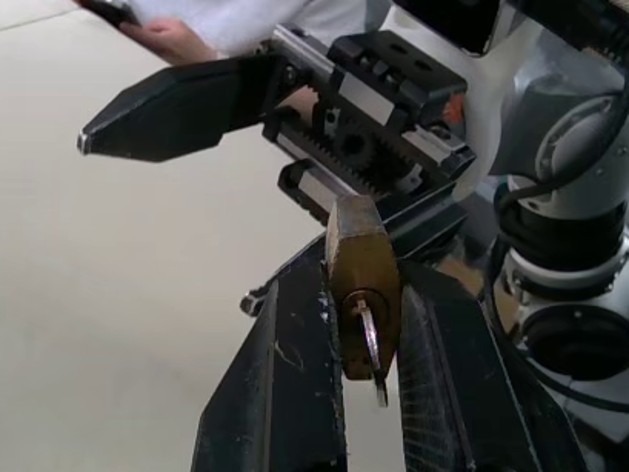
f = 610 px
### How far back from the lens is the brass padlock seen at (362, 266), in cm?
9.4

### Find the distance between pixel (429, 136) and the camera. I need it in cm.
17.3

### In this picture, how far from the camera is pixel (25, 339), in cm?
25.7

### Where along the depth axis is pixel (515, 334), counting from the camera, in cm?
33.4

